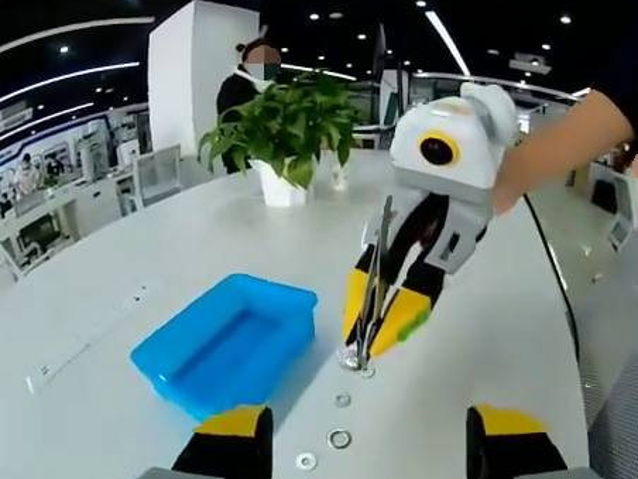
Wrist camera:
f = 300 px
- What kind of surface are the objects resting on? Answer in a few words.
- A white tabletop
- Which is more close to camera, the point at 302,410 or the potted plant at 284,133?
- the point at 302,410
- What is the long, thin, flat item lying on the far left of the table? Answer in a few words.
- A ruler-like strip
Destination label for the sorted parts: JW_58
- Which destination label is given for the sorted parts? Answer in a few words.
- JW_58
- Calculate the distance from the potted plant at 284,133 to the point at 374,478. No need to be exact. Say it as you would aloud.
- sixty-two centimetres
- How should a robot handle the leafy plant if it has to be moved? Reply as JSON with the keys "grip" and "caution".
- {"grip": "hold the pot by its sides", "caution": "keep it upright and avoid crushing the leaves"}
